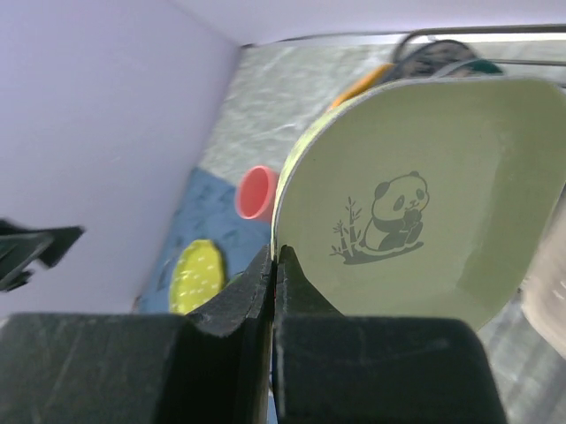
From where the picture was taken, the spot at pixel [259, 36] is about 78.1 centimetres away.
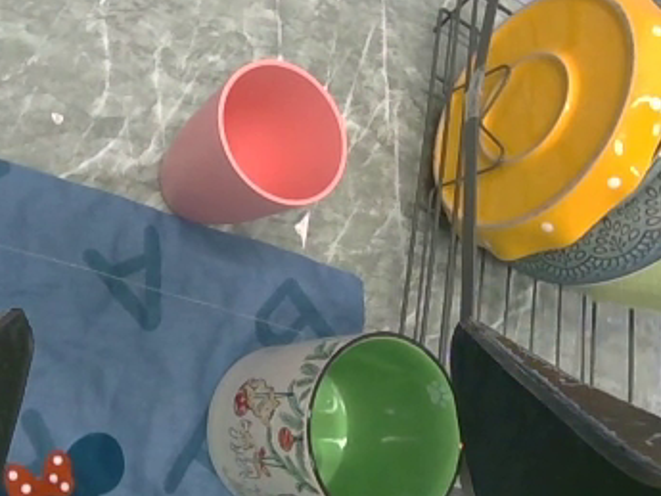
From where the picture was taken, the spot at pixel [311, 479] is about 35.7 centimetres away.
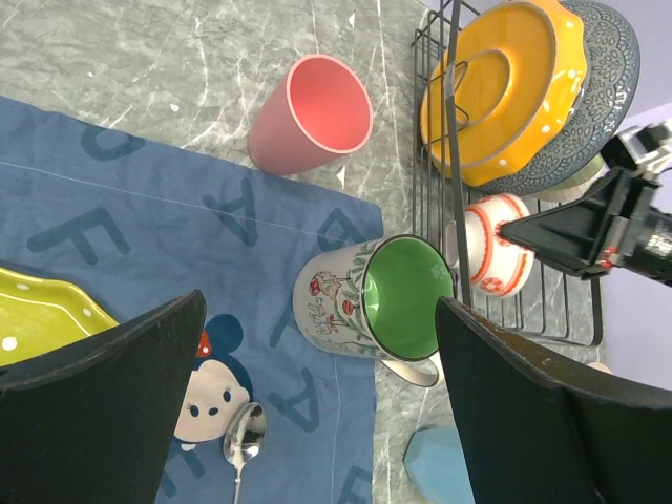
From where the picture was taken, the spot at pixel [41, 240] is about 27.6 centimetres away.
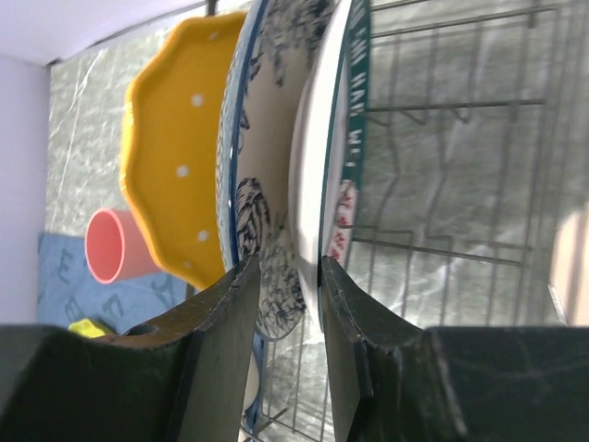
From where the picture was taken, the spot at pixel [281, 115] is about 14.3 centimetres away.
